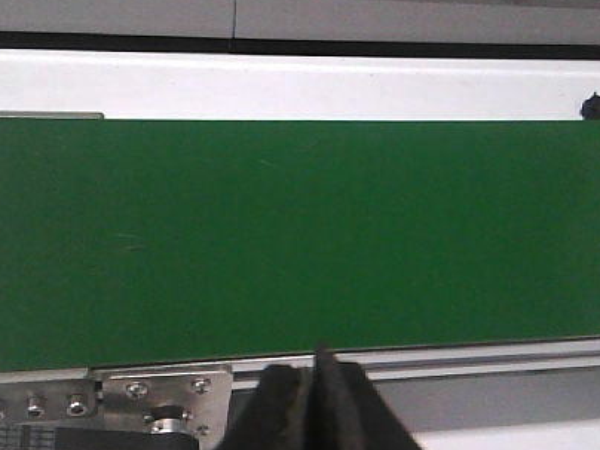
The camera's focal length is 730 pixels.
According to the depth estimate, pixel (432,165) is 0.382 meters from the camera.
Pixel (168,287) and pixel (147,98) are 0.235 meters apart.
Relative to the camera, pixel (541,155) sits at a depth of 0.399 meters.
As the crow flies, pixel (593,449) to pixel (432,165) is 0.161 meters.
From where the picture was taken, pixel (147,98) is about 0.506 meters away.
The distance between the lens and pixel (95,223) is 0.327 meters.
